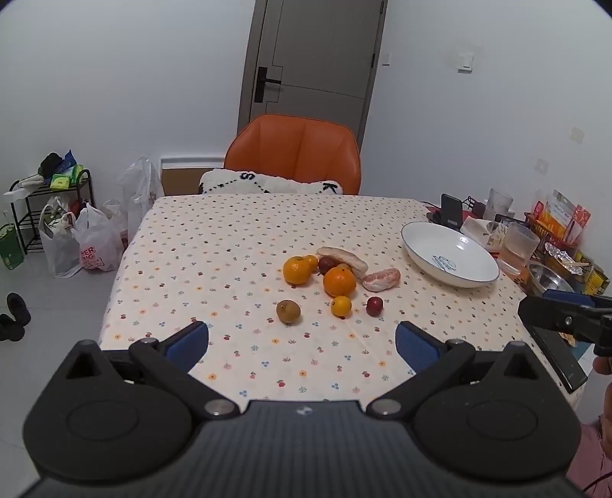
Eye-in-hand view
Say the empty white bowl at 451,254 is blown leftward. Does it drift toward the middle or the edge of the image?
The middle.
After a horizontal flip (left swapped with right), which half of the image would the part of the empty white bowl at 451,254 be in, right or left?
Left.
